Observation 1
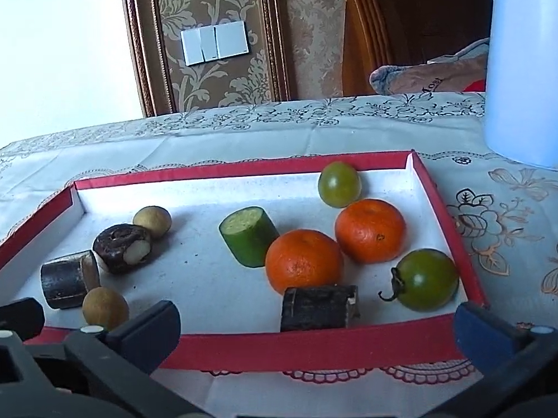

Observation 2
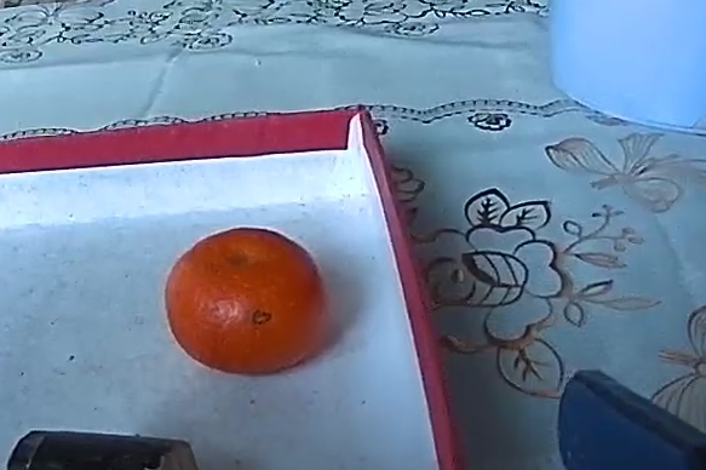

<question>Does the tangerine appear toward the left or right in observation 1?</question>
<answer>right</answer>
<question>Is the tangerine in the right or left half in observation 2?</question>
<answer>left</answer>
